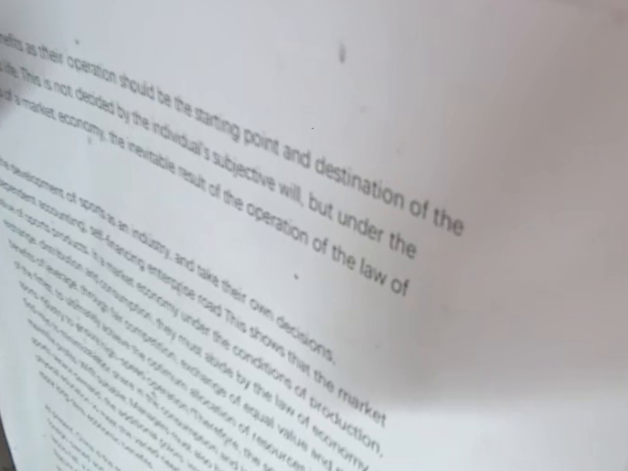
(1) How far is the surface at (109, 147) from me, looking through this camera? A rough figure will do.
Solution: 15cm
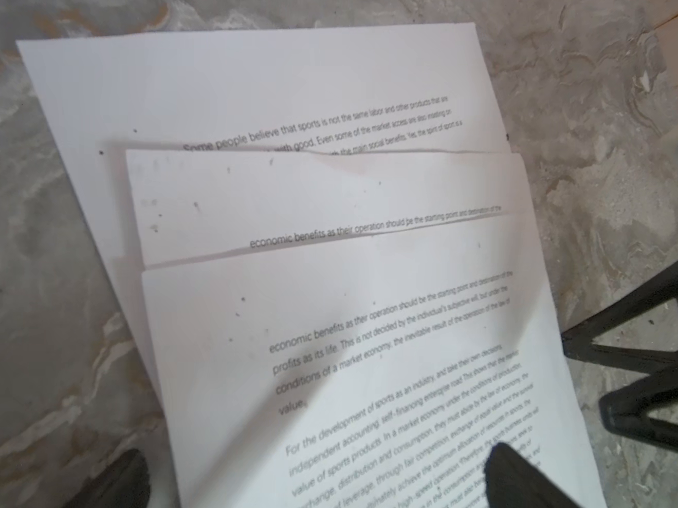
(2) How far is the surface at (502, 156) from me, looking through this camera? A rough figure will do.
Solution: 21cm
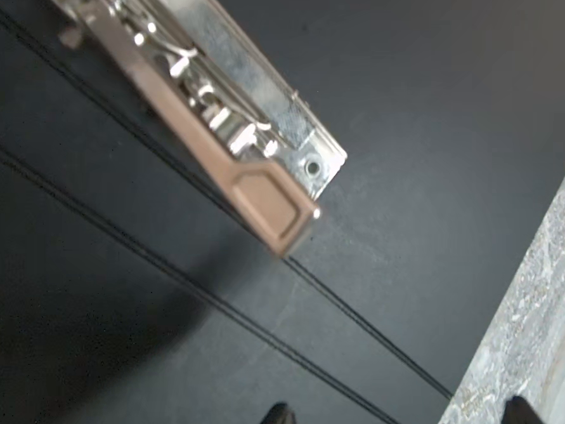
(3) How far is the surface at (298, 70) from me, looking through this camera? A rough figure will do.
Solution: 13cm
